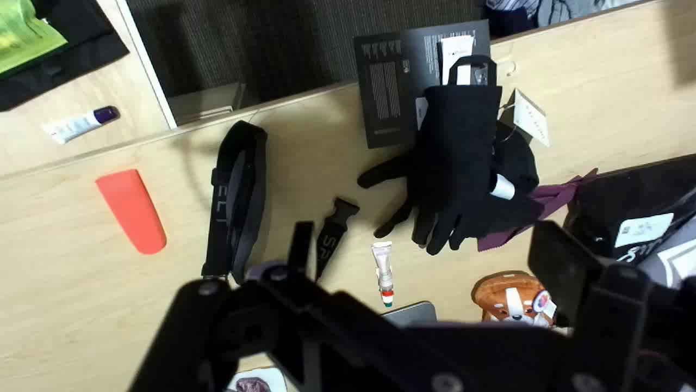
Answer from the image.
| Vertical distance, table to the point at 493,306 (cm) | 4.2 |
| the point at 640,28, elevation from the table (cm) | 0.0 |
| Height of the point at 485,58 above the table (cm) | 2.3 |
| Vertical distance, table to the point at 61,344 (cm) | 0.0 |
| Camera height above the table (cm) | 45.7 |
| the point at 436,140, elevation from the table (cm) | 4.4 |
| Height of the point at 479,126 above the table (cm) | 5.6 |
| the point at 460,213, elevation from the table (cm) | 5.7 |
